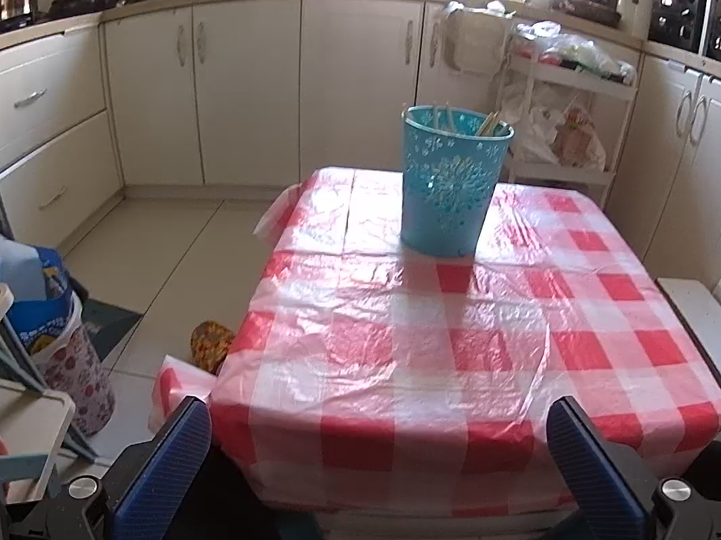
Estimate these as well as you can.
To place the turquoise perforated bucket at <450, 181> at the bag-lined bin at <59, 343>, the robot would have to move it horizontally to the left in the image.
Looking at the image, the turquoise perforated bucket at <450, 181> is positioned relative to the bag-lined bin at <59, 343> in this vertical direction: up.
